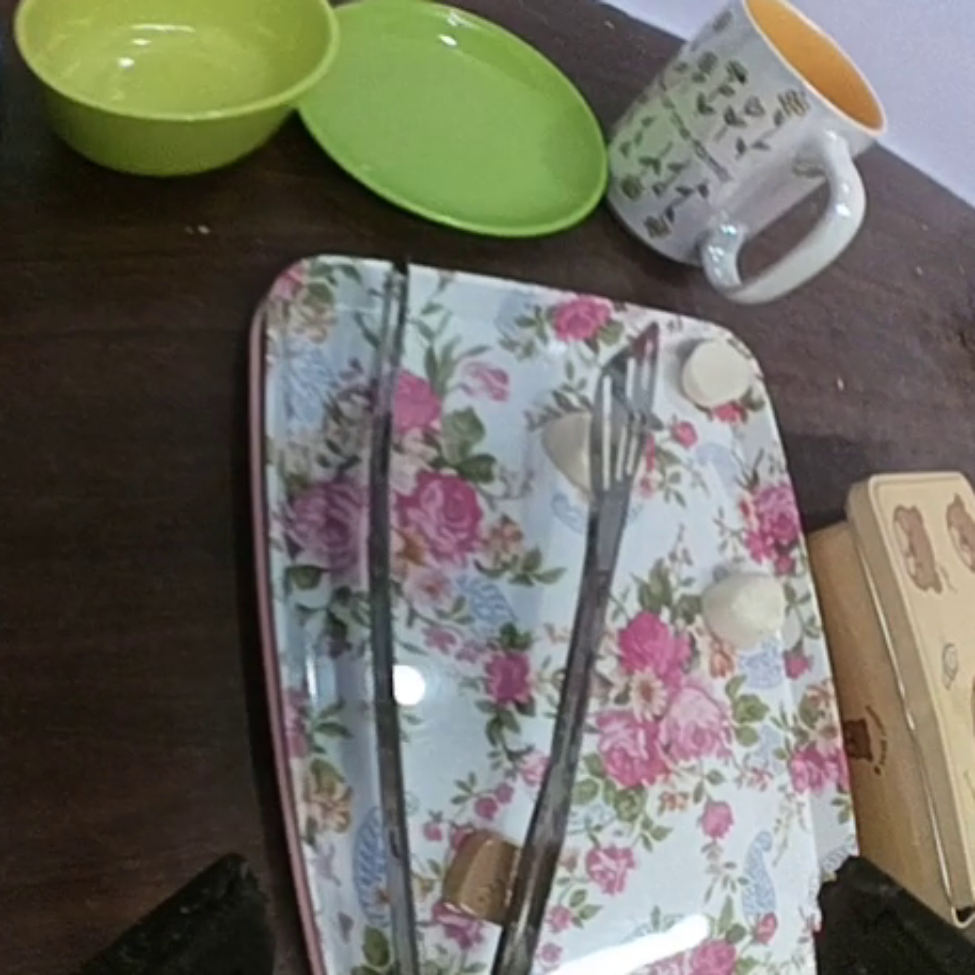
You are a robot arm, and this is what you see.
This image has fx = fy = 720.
- Would moving the gripper leftward in the image take it from the lid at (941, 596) toward the round white sweet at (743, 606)?
a. yes b. no
- a. yes
- If crop_x is updated from the round white sweet's center x to the lid's center x, does the crop move toward the left or right?
a. right b. left
- a. right
